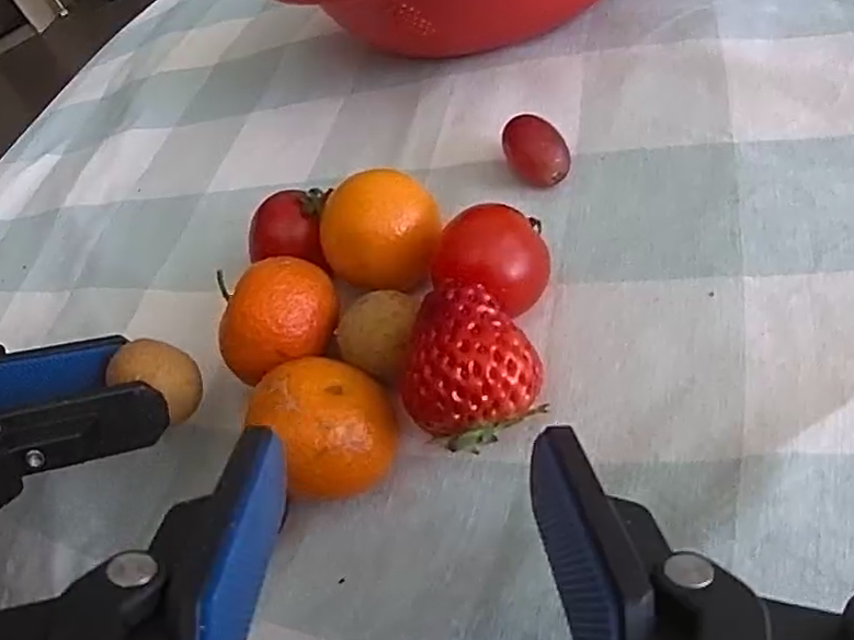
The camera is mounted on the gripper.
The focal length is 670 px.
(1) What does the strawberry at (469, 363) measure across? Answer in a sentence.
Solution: I'd put it at 3.0 cm.
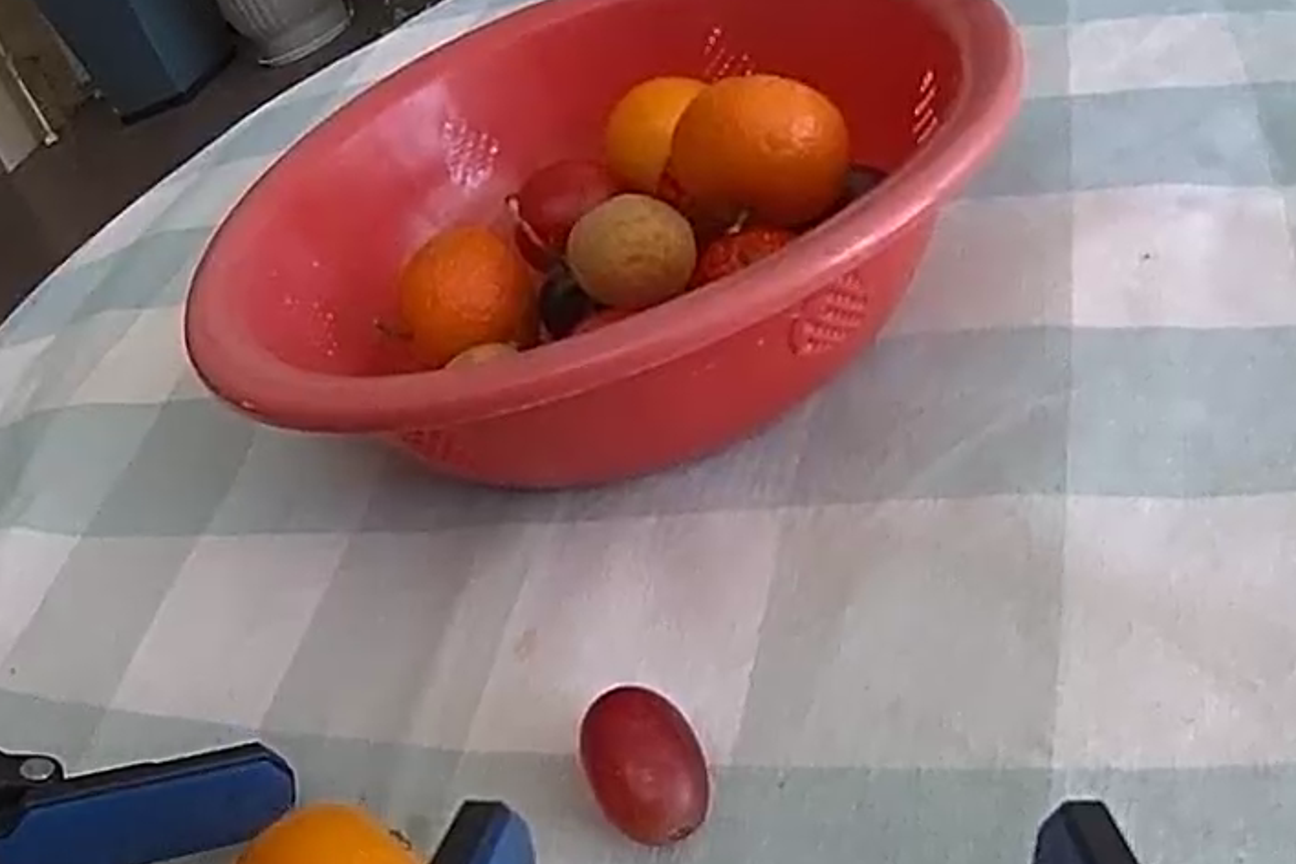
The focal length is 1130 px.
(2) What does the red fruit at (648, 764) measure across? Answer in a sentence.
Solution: I'd put it at 1.9 cm.
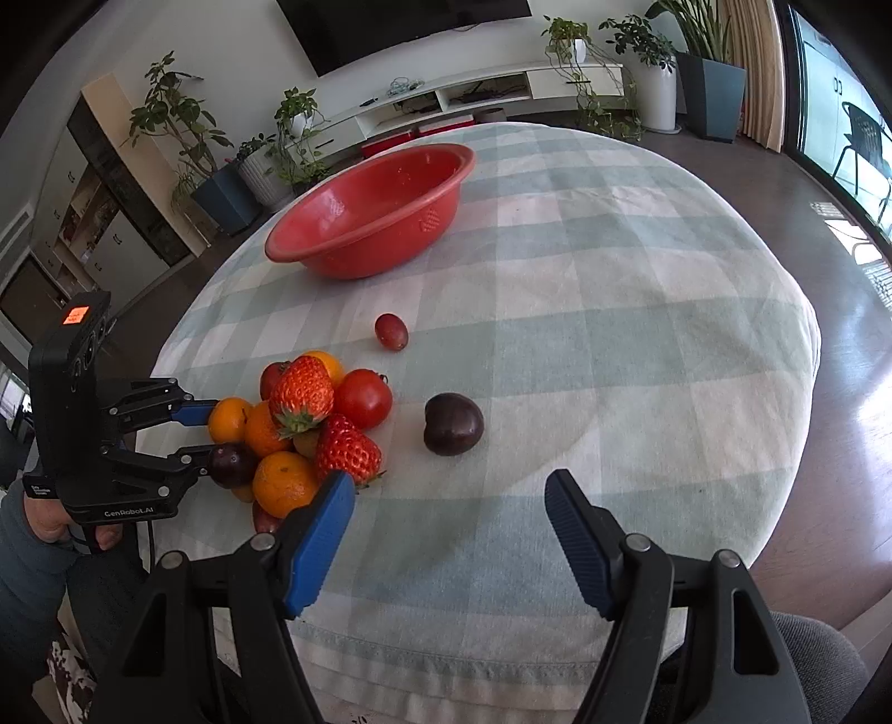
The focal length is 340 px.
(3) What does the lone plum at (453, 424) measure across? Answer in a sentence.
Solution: I'd put it at 2.7 cm.
